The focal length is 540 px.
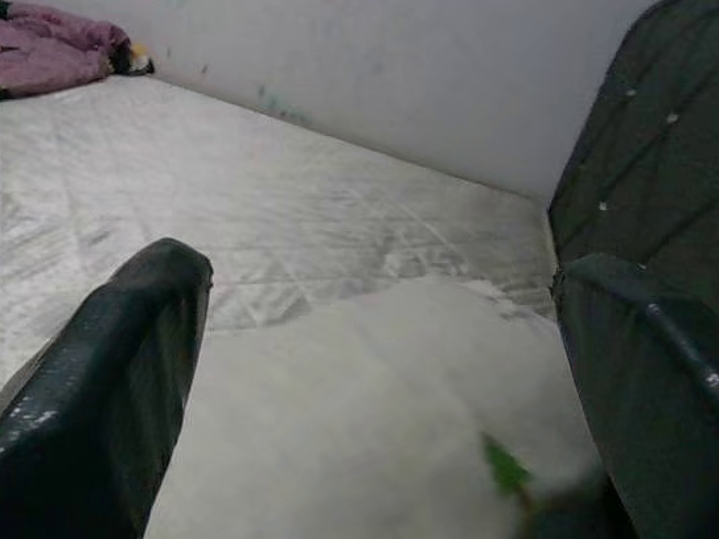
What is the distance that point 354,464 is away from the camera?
0.343m

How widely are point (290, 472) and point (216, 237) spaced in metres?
0.586

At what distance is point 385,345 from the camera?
46.8 centimetres

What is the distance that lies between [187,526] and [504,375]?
27.4 centimetres

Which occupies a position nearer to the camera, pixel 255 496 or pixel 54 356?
pixel 54 356

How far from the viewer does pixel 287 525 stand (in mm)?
301

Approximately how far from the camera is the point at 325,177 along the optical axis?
1189mm

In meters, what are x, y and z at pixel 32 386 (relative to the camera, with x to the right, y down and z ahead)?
(-0.036, 0.013, 0.058)

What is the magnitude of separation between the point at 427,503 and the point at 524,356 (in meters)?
0.205

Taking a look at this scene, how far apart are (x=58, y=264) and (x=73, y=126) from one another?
53.6 centimetres

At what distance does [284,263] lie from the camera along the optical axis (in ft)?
2.767

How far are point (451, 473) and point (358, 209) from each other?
0.774m

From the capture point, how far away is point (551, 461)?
15.80 inches

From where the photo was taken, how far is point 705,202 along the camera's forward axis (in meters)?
0.590

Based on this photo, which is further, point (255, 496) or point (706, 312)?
point (255, 496)

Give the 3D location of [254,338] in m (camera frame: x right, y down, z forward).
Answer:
(-0.094, 0.061, 0.482)

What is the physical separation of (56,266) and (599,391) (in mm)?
747

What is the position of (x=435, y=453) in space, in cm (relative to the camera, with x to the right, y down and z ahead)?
(5.0, 12.1, 36.3)

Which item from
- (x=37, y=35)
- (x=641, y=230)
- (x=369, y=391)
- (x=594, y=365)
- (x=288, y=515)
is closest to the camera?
(x=594, y=365)

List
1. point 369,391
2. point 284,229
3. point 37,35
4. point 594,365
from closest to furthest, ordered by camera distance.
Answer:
point 594,365
point 369,391
point 284,229
point 37,35

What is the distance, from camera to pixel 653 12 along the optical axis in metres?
1.066

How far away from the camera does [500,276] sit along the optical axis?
3.207 ft

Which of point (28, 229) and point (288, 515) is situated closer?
point (288, 515)
